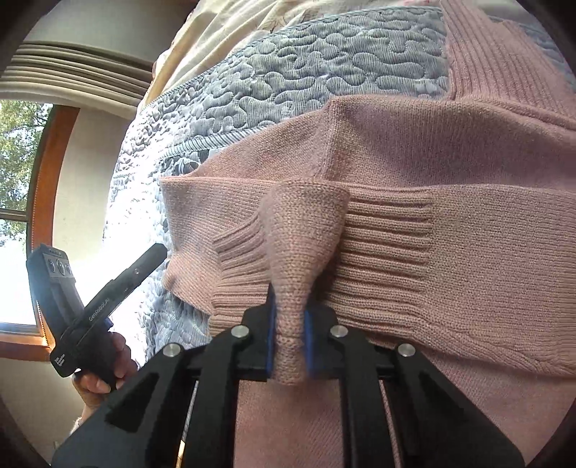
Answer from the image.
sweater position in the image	414,151
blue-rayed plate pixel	can't see any blue-rayed plate
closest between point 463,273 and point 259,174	point 463,273
